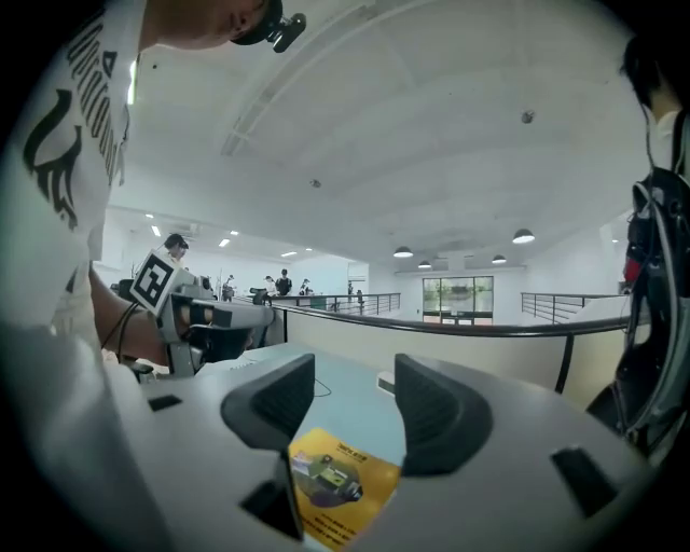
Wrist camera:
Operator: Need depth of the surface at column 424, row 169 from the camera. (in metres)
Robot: 2.866 metres.
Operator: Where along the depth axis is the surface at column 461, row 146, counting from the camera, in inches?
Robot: 83.4 inches.
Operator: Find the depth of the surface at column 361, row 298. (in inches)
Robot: 212.0 inches.
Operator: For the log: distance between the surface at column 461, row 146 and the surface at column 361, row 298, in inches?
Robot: 189.9 inches.
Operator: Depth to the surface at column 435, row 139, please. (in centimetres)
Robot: 213.0 centimetres.
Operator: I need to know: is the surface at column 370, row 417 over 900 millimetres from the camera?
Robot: No.
